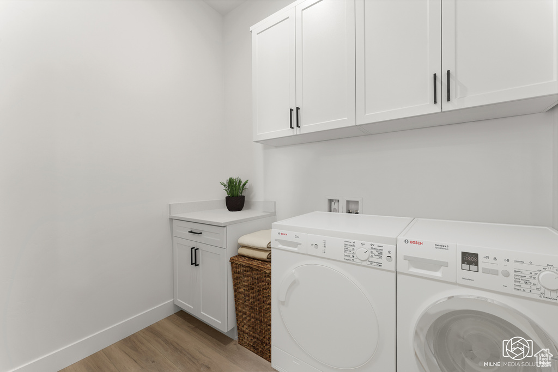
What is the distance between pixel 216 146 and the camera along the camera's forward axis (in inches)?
97.7

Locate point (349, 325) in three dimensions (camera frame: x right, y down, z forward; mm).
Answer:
(332, 658, 1128)

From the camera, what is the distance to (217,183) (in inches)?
97.9

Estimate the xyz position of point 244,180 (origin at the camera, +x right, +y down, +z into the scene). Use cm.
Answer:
(-35, -6, 242)

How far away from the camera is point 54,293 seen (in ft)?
4.84

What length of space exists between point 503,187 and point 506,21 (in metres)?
0.78

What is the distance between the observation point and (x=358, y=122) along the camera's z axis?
4.56ft

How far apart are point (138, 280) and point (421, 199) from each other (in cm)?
213

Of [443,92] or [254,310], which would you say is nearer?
[443,92]

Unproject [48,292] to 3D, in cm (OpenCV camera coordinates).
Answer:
(-139, 64, 145)

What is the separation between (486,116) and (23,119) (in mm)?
2550

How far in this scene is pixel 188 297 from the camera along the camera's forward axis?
194 cm

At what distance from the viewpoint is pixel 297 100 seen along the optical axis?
163 centimetres

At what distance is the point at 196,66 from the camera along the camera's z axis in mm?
2309

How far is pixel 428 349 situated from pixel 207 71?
266 centimetres

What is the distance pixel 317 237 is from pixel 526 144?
1.16 m

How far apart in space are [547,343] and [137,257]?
225cm

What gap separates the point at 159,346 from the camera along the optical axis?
66.0 inches

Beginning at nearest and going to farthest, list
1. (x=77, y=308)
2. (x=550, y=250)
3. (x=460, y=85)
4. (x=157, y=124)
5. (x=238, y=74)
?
(x=550, y=250) < (x=460, y=85) < (x=77, y=308) < (x=157, y=124) < (x=238, y=74)

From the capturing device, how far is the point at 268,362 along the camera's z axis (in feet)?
5.03

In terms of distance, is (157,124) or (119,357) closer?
(119,357)

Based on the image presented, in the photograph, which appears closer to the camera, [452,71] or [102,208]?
[452,71]

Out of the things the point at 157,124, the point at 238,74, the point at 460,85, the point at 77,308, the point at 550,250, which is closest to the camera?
the point at 550,250
